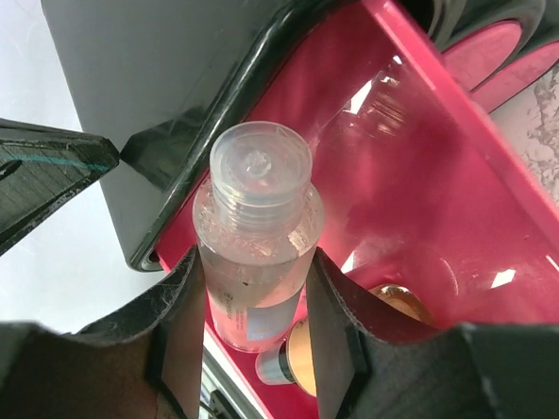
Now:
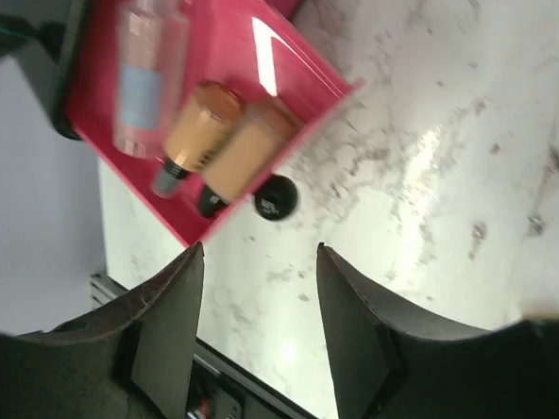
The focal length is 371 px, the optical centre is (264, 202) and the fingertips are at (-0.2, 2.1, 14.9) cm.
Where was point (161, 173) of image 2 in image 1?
[273, 363]
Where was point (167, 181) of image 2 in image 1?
[276, 374]
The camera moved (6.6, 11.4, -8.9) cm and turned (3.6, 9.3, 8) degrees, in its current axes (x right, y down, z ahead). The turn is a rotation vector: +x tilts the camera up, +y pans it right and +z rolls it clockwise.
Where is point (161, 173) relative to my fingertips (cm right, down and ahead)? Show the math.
Same point in image 1: (273, 363)
Lens distortion: small
Without the rotation = (273, 363) rotated by (-3.6, -9.3, -8) degrees = (237, 394)
Disparity in y = 394 − 173 = 221 px
Pixels from centre = 394 − 202 = 192 px
Depth = (focal length × move down − pixels from centre × move ahead) ÷ disparity = (371 × 11.4 − 192 × (-8.9)) ÷ 221 = (4229.4 − (-1708.8)) ÷ 221 = 5938.2 ÷ 221 = 26.9 cm
Right of the camera = (x − centre x) × depth ÷ focal length = (161 − 264) × 26.9 ÷ 371 = -7.5 cm
Down from the camera = (y − centre y) × depth ÷ focal length = (173 − 202) × 26.9 ÷ 371 = -2.1 cm
Offset = (right, down, depth) − fingertips = (-7.5, -2.1, 26.9) − (-0.2, 2.1, 14.9) = (-7.3, -4.2, 12.0) cm
If I closed now, would that point be between the fingertips? no
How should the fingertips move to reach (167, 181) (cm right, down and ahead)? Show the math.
Same point in image 1: (276, 374)
Lens distortion: small
Without the rotation = (276, 374) rotated by (-3.6, -9.3, -8) degrees = (242, 404)
Disparity in y = 404 − 181 = 223 px
Pixels from centre = 404 − 202 = 202 px
Depth = (focal length × move down − pixels from centre × move ahead) ÷ disparity = (371 × 11.4 − 202 × (-8.9)) ÷ 223 = (4229.4 − (-1797.8)) ÷ 223 = 6027.2 ÷ 223 = 27.0 cm
Right of the camera = (x − centre x) × depth ÷ focal length = (167 − 264) × 27.0 ÷ 371 = -7.1 cm
Down from the camera = (y − centre y) × depth ÷ focal length = (181 − 202) × 27.0 ÷ 371 = -1.5 cm
Offset = (right, down, depth) − fingertips = (-7.1, -1.5, 27.0) − (-0.2, 2.1, 14.9) = (-6.9, -3.6, 12.1) cm
If I closed now, would that point be between the fingertips? no
